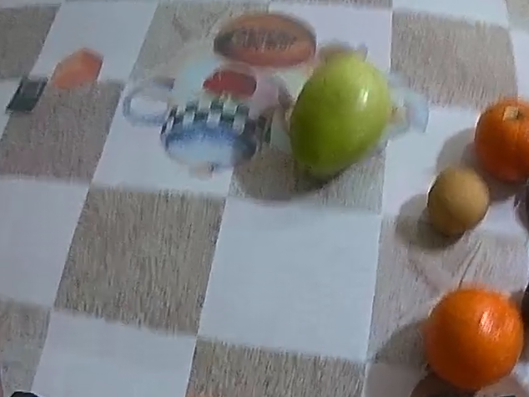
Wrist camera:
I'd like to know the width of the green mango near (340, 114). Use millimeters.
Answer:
37
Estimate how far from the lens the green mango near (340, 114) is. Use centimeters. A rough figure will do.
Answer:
20
